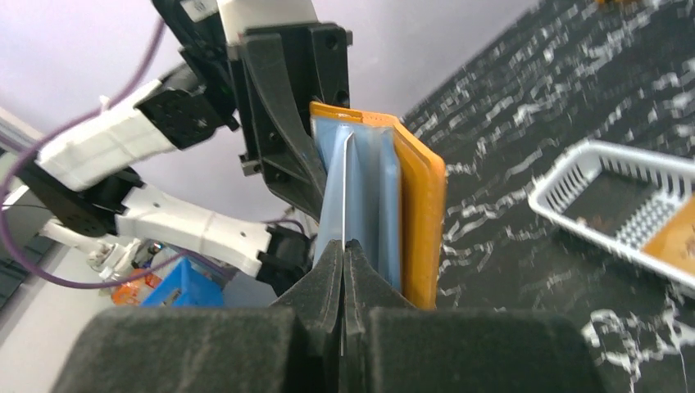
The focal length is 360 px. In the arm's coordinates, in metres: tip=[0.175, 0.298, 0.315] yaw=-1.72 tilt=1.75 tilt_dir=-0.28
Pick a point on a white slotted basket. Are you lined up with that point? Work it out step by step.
White slotted basket: at (592, 157)
Going straight down, the gripper lands: below the image
Error right in the image ~ 0.170 m
Error up in the image ~ 0.239 m
Image right, in the arm's axes = (cos(yaw), sin(yaw)) = (cos(-1.72), sin(-1.72)) = (-0.149, -0.989)
Image up, in the arm's axes = (-sin(yaw), cos(yaw)) = (0.989, -0.149)
Move = error right * image right + error up * image up = 0.170 * (-0.149, -0.989) + 0.239 * (0.989, -0.149) = (0.211, -0.204) m
Target = tip + move = (0.175, 0.298) + (0.211, -0.204) = (0.386, 0.094) m
Length of the move = sqrt(0.211**2 + (-0.204)**2) = 0.293 m
Lined up (within 0.02 m)? 0.293 >= 0.02, so no
